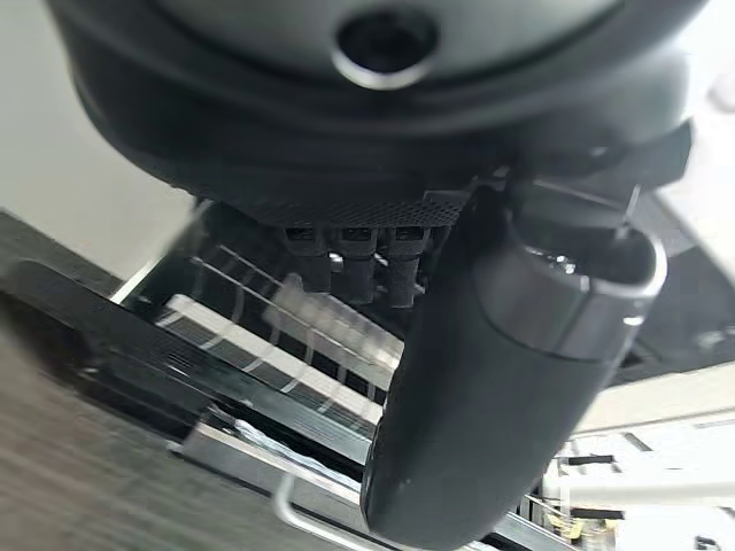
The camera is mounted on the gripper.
**Question:** Camera distance of the point at (137, 38)?
**Answer:** 0.045 m

**Question:** Depth to the point at (221, 106), please.
**Answer:** 0.057 m

**Question:** What distance is the point at (365, 198) from the camera at?
**Answer:** 0.070 m

**Question:** Report the point-to-point distance between the point at (441, 394) and the point at (476, 380).
**Answer:** 0.009 m

**Question:** Tell me the distance from the camera to the point at (525, 412).
**Answer:** 0.064 m

**Question:** What's the camera depth reading for the point at (441, 394)?
**Answer:** 0.069 m

